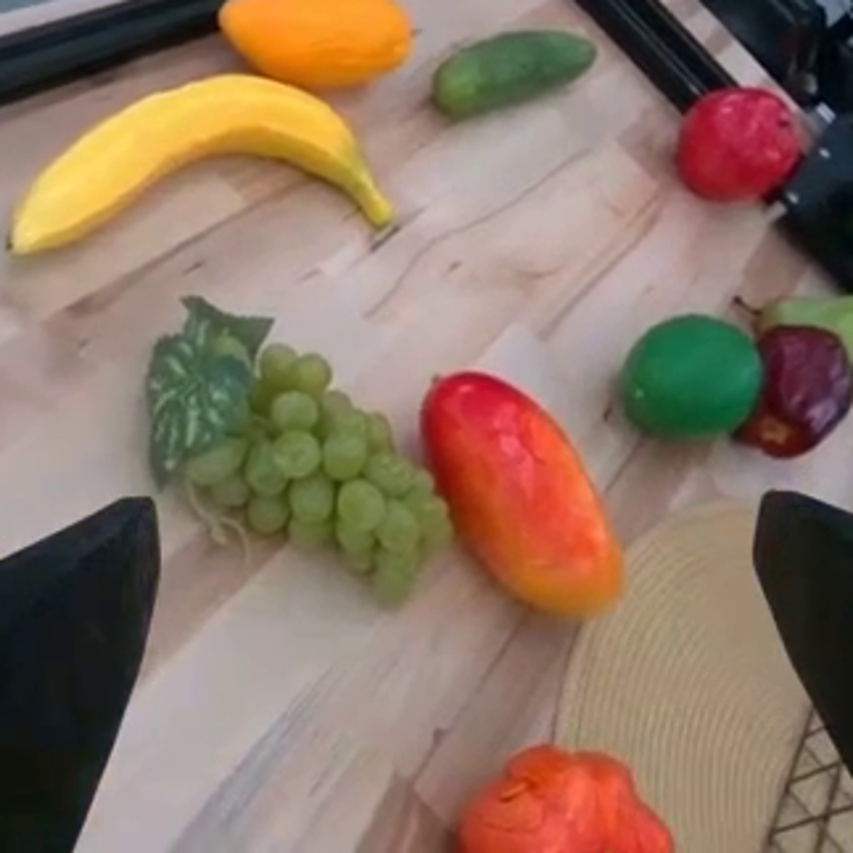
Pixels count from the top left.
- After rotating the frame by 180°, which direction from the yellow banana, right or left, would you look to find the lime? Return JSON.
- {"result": "left"}
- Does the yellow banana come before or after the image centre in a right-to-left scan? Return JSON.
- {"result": "after"}
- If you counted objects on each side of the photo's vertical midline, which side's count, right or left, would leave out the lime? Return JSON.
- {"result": "left"}
